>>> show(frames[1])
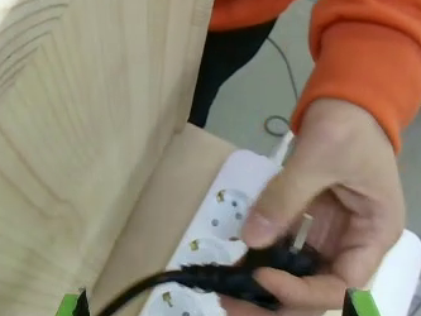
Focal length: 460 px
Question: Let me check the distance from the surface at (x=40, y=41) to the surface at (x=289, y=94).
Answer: 1425 mm

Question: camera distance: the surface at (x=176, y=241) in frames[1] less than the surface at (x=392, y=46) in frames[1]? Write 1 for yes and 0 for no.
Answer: 0

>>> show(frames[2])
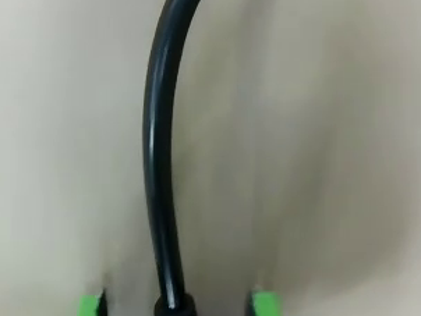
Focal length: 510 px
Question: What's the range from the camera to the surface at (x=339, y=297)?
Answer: 161 mm

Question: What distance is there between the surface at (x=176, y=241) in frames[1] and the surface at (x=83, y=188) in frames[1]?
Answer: 176 mm

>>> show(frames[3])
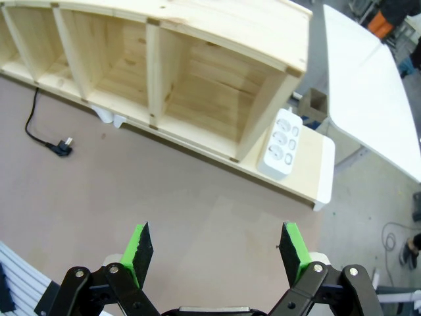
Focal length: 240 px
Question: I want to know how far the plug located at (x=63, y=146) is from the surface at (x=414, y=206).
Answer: 2865 mm

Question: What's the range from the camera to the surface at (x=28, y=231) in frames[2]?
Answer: 149 mm

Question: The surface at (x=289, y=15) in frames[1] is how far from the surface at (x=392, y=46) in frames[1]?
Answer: 1439 mm

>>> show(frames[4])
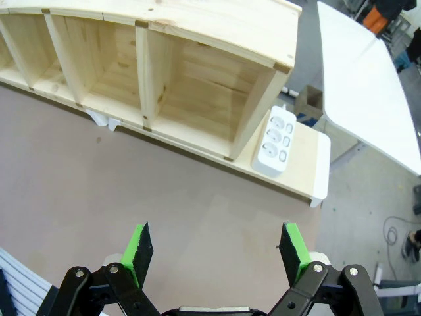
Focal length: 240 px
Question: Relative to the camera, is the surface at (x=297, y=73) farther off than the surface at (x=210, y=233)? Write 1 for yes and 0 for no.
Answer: 1

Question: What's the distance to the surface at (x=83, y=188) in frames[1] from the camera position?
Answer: 185 mm

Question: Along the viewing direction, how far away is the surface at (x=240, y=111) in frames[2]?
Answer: 141 mm

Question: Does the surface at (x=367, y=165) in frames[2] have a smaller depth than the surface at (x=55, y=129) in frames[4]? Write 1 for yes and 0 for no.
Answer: 1

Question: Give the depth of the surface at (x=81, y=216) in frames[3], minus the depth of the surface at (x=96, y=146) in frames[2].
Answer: 312 mm

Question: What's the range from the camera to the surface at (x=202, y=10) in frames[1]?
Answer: 245 mm

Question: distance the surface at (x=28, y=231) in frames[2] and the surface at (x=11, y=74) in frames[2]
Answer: 49 mm

